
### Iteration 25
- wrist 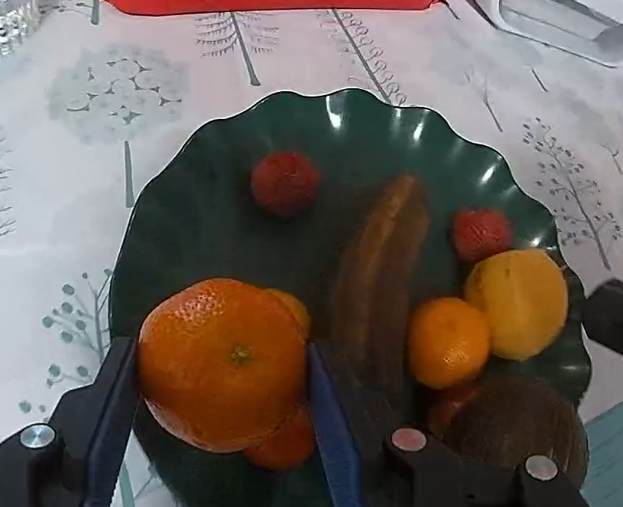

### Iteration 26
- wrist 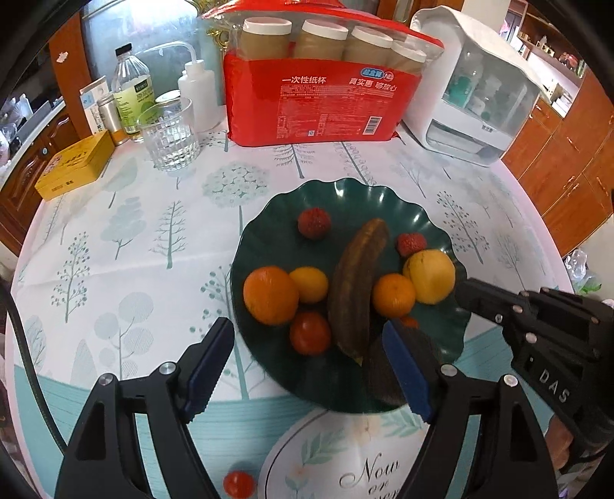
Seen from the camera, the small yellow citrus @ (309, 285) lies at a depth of 7.5 in.
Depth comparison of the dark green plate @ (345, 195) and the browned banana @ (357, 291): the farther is the dark green plate.
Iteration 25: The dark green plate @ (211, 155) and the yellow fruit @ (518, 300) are 6.2 in apart.
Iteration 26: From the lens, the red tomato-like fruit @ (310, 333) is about 6.9 in away.
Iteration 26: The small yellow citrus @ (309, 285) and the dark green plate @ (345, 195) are 4.9 in apart.
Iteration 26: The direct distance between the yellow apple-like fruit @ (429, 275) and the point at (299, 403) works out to 6.2 in.
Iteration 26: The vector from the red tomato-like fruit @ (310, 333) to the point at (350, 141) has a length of 12.5 in.
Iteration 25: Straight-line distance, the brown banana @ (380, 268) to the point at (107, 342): 4.7 in.
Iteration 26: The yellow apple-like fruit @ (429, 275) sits 7.5 in from the camera.
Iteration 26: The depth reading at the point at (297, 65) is 7.9 in.
